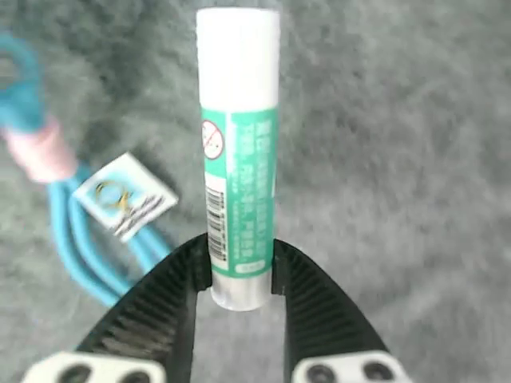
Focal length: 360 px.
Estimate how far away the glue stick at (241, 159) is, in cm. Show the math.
True size ~ 2.0 cm
Edge pixels: (204, 159), (275, 159)
Size in the image = 275 - 204 = 71 px
Distance from the camera = focal length * true size / size in the image = 360 * 2.0 / 71 = 10.1 cm
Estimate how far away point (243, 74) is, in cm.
8.6
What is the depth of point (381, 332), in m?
0.185
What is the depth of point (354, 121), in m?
0.141
